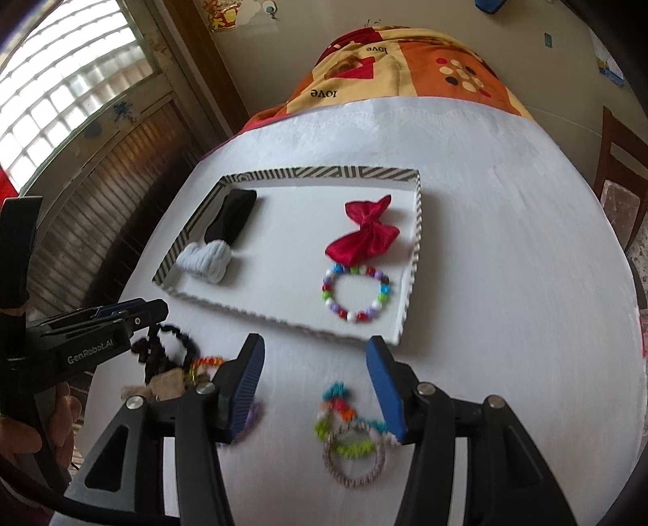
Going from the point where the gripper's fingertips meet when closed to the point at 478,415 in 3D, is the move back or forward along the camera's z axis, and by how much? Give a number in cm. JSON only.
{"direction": "back", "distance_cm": 6.9}

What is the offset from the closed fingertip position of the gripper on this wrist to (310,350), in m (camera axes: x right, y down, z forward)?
(-0.003, 0.035, 0.105)

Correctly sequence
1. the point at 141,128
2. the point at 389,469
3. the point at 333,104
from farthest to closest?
1. the point at 141,128
2. the point at 333,104
3. the point at 389,469

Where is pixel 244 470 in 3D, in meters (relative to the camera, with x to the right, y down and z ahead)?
(-0.067, 0.190, 0.180)

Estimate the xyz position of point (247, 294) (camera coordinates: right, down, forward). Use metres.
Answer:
(-0.079, 0.022, 0.290)

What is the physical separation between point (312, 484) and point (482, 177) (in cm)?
43.9

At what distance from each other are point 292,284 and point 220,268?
9.5 cm

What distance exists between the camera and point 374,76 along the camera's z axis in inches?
14.63

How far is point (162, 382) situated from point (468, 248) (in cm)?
38.0

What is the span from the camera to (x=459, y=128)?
0.31 metres

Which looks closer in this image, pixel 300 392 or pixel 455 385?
pixel 455 385

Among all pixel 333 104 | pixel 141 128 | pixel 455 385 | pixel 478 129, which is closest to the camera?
pixel 455 385

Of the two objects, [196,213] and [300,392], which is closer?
[300,392]

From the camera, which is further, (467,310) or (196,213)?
(196,213)

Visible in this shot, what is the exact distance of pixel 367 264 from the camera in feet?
0.87

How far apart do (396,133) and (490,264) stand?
0.25 meters

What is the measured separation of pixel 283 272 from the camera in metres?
0.29

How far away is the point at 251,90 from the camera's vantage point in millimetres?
654

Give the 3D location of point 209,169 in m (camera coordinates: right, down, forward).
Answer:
(-0.229, -0.237, 0.480)

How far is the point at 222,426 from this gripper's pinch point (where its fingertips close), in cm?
7.4

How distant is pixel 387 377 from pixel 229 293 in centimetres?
25.1

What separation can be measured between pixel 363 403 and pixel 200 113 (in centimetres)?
84.6

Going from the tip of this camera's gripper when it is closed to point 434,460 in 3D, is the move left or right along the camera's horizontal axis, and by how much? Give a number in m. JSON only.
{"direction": "right", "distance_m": 0.030}

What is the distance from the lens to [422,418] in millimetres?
65

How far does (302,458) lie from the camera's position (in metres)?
0.18

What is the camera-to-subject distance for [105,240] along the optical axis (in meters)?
0.41

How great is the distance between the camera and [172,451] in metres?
0.20
